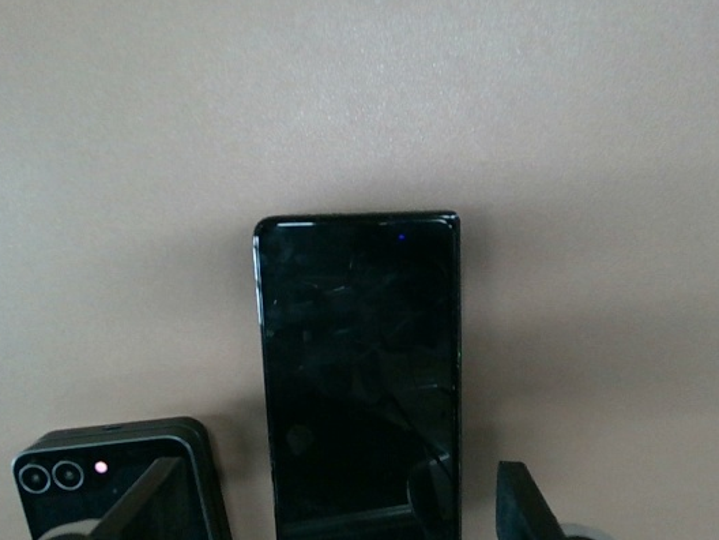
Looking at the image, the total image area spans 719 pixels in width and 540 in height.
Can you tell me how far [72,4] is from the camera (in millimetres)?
182

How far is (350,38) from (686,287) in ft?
0.49

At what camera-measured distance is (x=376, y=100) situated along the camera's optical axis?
181mm

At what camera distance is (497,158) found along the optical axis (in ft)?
0.60

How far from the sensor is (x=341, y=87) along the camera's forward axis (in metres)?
0.18

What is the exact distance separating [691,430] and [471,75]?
15.7 cm

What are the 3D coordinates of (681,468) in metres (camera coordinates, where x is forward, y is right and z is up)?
(0.201, 0.127, -0.078)

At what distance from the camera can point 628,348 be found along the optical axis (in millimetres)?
193

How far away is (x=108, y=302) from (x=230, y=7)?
116mm

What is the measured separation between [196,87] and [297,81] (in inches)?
1.39

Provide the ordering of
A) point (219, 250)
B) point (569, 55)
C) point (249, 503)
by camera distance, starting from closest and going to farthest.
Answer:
point (569, 55) → point (219, 250) → point (249, 503)

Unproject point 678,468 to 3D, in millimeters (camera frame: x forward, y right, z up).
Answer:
(201, 126, -78)

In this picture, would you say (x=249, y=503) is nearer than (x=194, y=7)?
No

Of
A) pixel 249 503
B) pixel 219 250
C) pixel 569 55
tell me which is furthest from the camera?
pixel 249 503

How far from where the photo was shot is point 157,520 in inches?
5.22

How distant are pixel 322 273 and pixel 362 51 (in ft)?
0.25

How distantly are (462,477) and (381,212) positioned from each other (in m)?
0.10

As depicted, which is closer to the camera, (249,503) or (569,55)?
(569,55)

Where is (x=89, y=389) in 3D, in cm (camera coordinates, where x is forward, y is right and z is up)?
(21.1, -10.7, -4.7)

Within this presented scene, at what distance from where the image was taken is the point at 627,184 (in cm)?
18.1

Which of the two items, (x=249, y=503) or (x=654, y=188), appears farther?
(x=249, y=503)

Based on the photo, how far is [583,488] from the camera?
0.21 meters

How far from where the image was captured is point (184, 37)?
0.595ft
